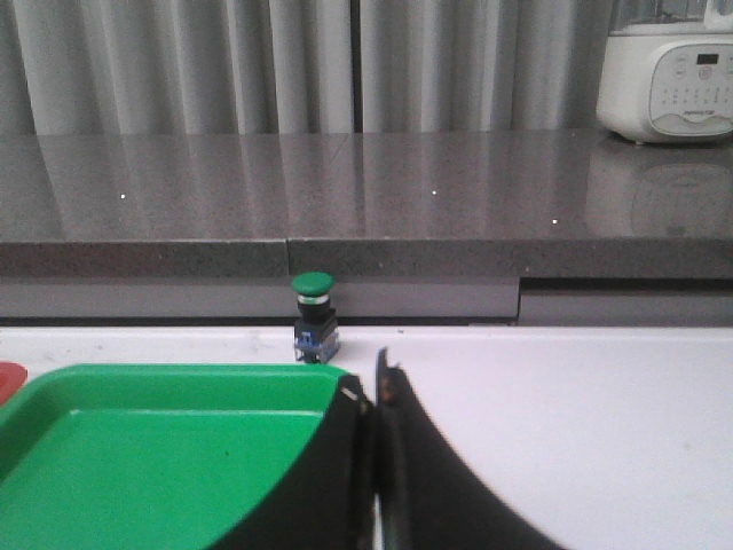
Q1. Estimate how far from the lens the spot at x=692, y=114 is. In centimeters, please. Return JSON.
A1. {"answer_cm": 84.8}

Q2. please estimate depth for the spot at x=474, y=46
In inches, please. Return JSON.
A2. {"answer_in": 42.7}

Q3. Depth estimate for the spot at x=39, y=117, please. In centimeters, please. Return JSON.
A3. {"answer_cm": 115.6}

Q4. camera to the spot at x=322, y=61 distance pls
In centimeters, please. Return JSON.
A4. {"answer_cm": 109.8}

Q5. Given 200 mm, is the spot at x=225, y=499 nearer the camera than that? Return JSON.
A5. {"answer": false}

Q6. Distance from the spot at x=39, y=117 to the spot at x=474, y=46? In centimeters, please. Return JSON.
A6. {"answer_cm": 88.1}

